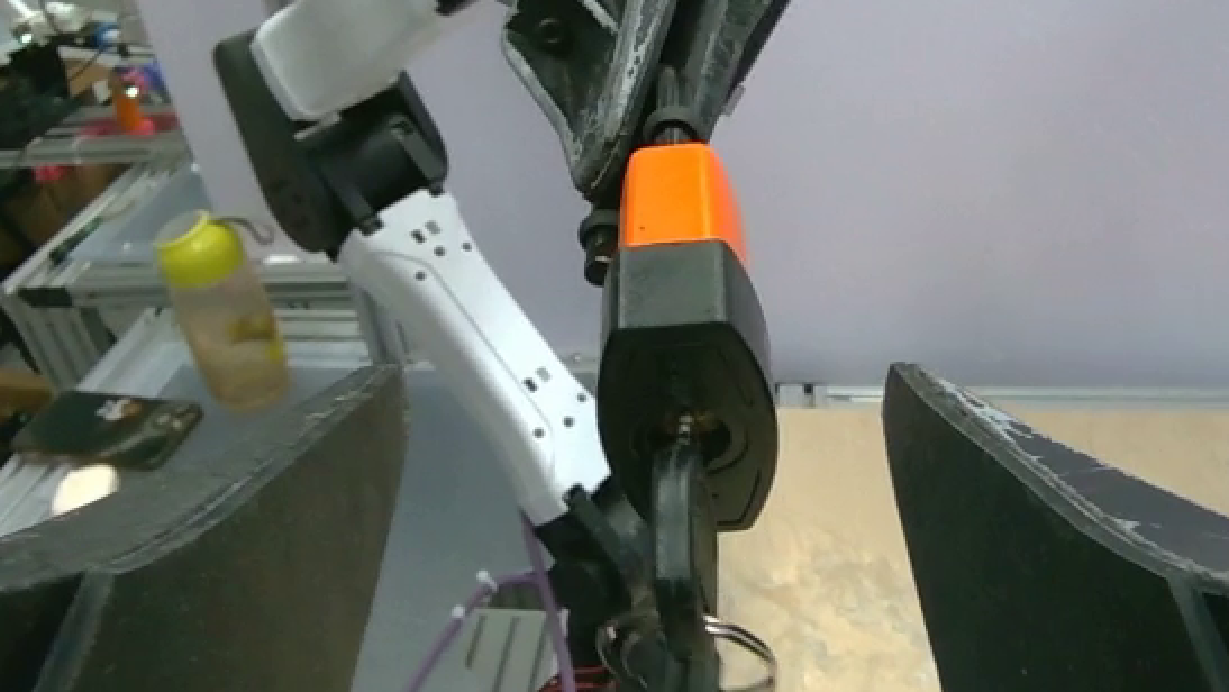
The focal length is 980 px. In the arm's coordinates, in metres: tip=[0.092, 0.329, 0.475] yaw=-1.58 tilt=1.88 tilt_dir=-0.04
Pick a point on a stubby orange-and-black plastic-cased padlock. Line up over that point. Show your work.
Stubby orange-and-black plastic-cased padlock: pixel (688, 342)
Going straight down, the gripper lands at: (643, 392)
Offset right in the picture: about 0.007 m
Offset up in the picture: about -0.019 m, ignoring height (the point only appears above the landing spot because of the viewpoint)
Picture right, in the arm's axes = (cos(yaw), sin(yaw)) = (cos(-1.58), sin(-1.58)) = (-0.009, -1.000)
Picture up, in the arm's axes = (-sin(yaw), cos(yaw)) = (1.000, -0.009)
Move = offset right * picture right + offset up * picture up = 0.007 * (-0.009, -1.000) + (-0.019) * (1.000, -0.009) = (-0.019, -0.007) m
New position = tip + move = (0.092, 0.329) + (-0.019, -0.007) = (0.073, 0.322) m
Length of the move = sqrt((-0.019)^2 + (-0.007)^2) = 0.02025 m
Already lined up (within 0.02 m)? 0.02025 >= 0.02, so no
